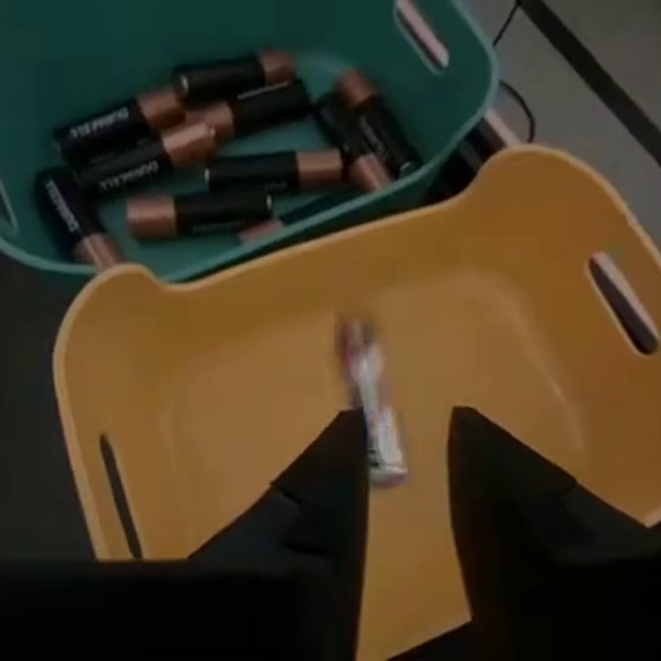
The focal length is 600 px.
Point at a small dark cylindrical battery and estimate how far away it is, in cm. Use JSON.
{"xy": [210, 81], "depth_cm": 22.7}
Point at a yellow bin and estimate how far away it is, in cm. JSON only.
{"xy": [197, 364], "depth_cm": 19.2}
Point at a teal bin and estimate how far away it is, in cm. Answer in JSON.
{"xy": [30, 63], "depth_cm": 19.3}
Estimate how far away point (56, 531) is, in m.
0.177
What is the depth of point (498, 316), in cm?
21.3
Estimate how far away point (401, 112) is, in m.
0.229
